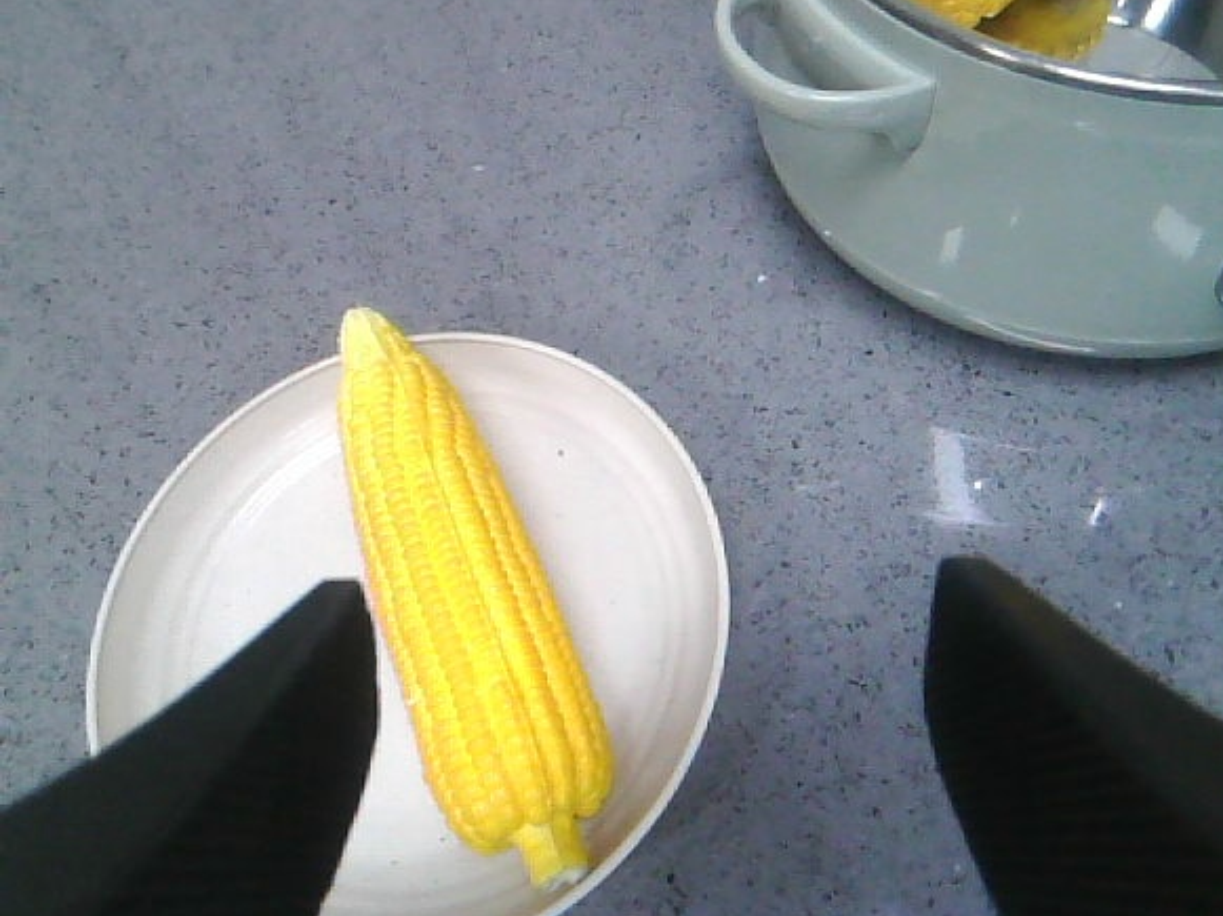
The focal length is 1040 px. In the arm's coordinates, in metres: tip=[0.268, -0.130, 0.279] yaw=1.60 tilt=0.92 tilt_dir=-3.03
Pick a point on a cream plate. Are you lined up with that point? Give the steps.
Cream plate: at (245, 525)
Going straight down, the gripper lands at: (712, 849)
Gap right in the image ~ -0.155 m
Gap up in the image ~ 0.100 m
Image right, in the arm's axes = (cos(yaw), sin(yaw)) = (cos(1.60), sin(1.60)) = (-0.029, 1.000)
Image up, in the arm's axes = (-sin(yaw), cos(yaw)) = (-1.000, -0.029)
Move = gap right * image right + gap up * image up = -0.155 * (-0.029, 1.000) + 0.100 * (-1.000, -0.029) = (-0.096, -0.158) m
Target = tip + move = (0.268, -0.130) + (-0.096, -0.158) = (0.172, -0.288) m
Length of the move = sqrt((-0.096)**2 + (-0.158)**2) = 0.185 m
Lined up (within 0.02 m)? 0.185 >= 0.02, so no
